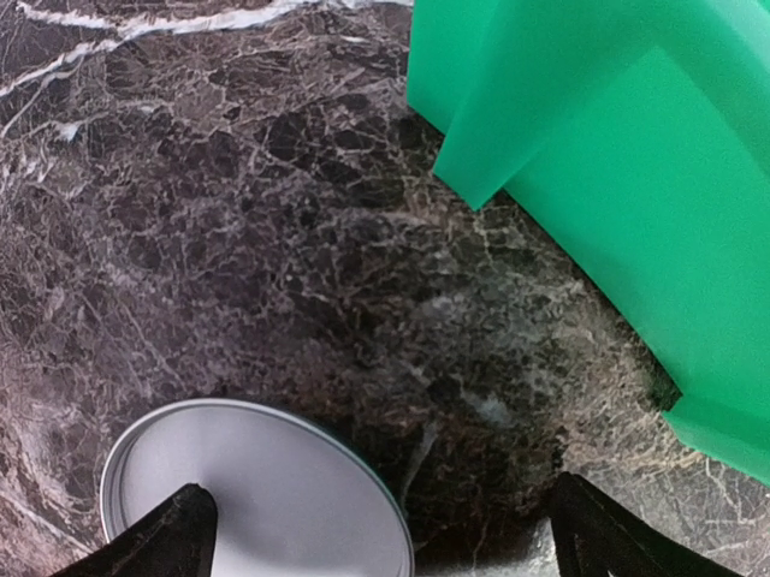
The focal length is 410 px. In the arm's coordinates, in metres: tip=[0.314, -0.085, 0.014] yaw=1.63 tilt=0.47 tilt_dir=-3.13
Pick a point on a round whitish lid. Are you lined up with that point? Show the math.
Round whitish lid: at (306, 511)
Where the gripper would land: (385, 508)
Gap right in the image ≈ -0.019 m
Gap up in the image ≈ -0.001 m
Image right, in the arm's axes = (cos(yaw), sin(yaw)) = (cos(1.63), sin(1.63)) = (-0.059, 0.998)
Image up, in the arm's axes = (-sin(yaw), cos(yaw)) = (-0.998, -0.059)
Move = gap right × image right + gap up × image up = -0.019 × (-0.059, 0.998) + (-0.001) × (-0.998, -0.059) = (0.002, -0.019) m
Target = tip + move = (0.314, -0.085) + (0.002, -0.019) = (0.316, -0.104) m
Distance to move = √(0.002² + (-0.019)²) = 0.019 m
Lined up (within 0.02 m)? 0.019 < 0.02, so yes
